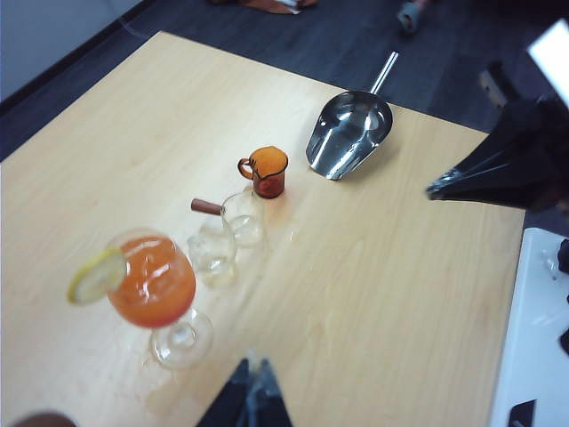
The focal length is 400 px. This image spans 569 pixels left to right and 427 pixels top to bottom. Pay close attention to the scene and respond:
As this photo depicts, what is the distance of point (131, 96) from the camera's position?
2.530ft

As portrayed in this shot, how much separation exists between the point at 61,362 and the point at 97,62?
1938mm

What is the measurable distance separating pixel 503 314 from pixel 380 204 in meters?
0.23

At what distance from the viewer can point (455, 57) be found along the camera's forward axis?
6.959 ft

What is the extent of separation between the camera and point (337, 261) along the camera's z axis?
0.58 metres

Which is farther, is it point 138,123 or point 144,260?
point 138,123

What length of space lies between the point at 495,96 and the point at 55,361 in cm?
55.2

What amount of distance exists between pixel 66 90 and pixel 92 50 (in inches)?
12.92

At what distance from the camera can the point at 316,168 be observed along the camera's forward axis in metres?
0.67

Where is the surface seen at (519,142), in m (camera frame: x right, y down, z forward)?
(0.169, -0.053, 0.302)

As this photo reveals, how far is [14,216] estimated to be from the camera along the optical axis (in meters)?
0.61

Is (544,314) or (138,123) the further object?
(138,123)

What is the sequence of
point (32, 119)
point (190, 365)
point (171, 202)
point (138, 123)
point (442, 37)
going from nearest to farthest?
point (190, 365) → point (171, 202) → point (138, 123) → point (32, 119) → point (442, 37)

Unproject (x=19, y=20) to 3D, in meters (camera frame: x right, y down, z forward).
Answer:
(-1.141, -0.813, 1.679)

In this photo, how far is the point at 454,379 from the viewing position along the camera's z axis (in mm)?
490

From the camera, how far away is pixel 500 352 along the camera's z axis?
510 mm

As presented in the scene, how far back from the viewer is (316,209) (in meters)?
0.63
